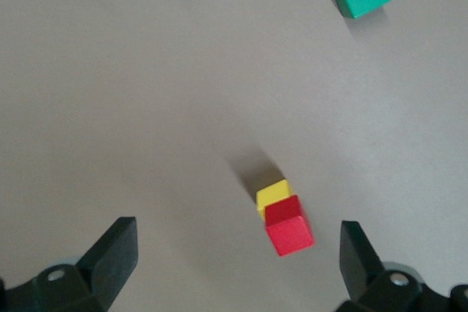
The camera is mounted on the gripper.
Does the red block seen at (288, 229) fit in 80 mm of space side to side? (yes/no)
Yes
